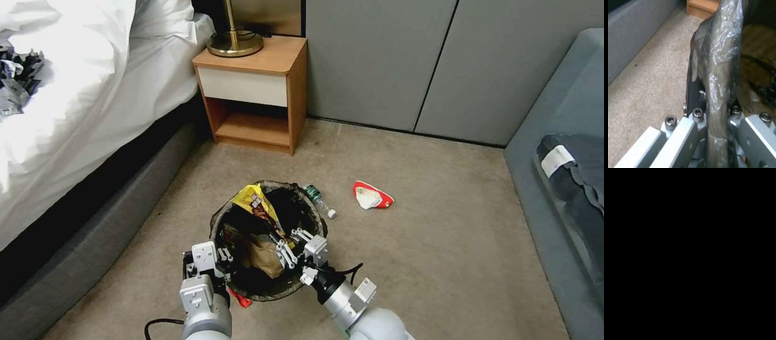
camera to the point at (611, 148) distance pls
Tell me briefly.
The point at (611, 148) sits about 414 mm away.

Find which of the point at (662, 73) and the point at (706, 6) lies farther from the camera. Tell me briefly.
The point at (706, 6) sits farther back.

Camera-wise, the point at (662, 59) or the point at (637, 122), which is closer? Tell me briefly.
The point at (637, 122) is in front.

